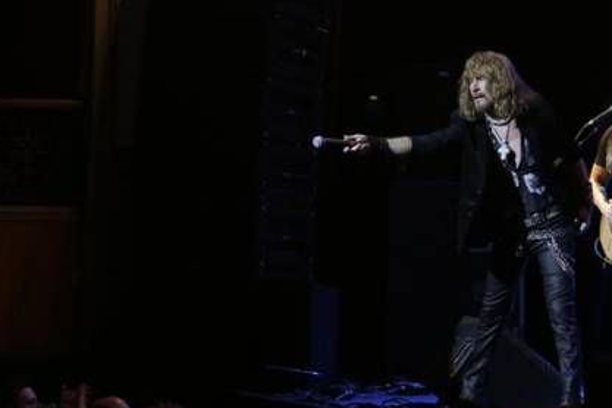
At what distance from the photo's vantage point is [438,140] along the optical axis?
29.4 ft

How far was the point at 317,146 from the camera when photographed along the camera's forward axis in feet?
31.1

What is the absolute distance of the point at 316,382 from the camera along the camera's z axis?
9.85 metres

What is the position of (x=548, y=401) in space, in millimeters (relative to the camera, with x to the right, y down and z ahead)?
(1177, 960, 9184)

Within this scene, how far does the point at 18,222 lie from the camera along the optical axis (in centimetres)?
1121

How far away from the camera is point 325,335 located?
32.7ft

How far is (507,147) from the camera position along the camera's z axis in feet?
28.6

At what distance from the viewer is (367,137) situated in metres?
8.98

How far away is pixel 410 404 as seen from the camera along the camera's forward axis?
9.23 metres

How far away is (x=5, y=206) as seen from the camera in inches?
441
